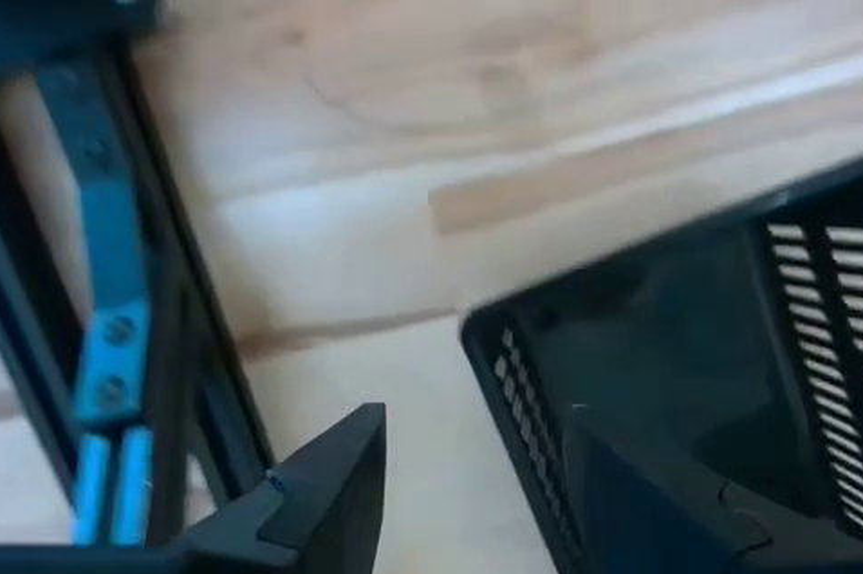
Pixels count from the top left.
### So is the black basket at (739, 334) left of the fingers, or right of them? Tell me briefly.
Right for the black basket.

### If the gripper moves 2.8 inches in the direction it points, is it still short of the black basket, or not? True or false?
true

